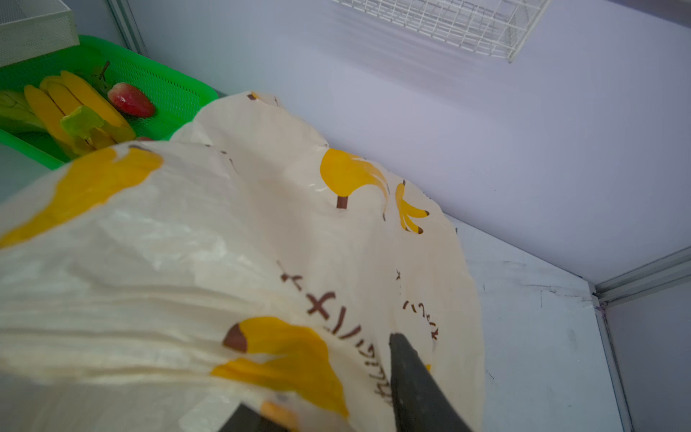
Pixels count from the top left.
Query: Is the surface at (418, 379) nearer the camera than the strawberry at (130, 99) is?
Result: Yep
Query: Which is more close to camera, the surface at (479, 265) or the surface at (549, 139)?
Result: The surface at (549, 139), I think.
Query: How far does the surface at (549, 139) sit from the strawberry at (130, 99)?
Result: I get 76.2 centimeters.
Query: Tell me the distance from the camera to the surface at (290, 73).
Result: About 48.6 centimeters from the camera.
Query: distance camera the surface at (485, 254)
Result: It's about 48.1 centimeters away.
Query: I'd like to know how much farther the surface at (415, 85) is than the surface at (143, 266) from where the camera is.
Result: 34.1 centimeters farther.
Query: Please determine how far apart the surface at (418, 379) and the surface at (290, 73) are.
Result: It comes to 52.8 centimeters.
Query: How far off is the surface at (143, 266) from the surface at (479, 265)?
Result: About 51.7 centimeters apart.
